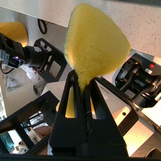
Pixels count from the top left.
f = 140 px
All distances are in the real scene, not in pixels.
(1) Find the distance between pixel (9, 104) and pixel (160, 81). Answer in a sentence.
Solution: I'd say 146.1 cm.
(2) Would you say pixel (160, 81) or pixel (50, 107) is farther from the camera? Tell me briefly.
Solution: Probably pixel (160, 81).
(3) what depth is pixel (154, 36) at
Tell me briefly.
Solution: About 34.4 cm.
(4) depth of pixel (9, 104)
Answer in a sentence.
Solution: That's 153.6 cm.
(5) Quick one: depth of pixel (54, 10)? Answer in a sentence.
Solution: The depth is 52.7 cm.
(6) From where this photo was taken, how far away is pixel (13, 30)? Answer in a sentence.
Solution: It's about 208.1 cm away.
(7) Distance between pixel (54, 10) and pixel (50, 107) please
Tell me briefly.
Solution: Close to 38.5 cm.
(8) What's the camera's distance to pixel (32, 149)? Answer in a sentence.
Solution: The depth is 26.2 cm.
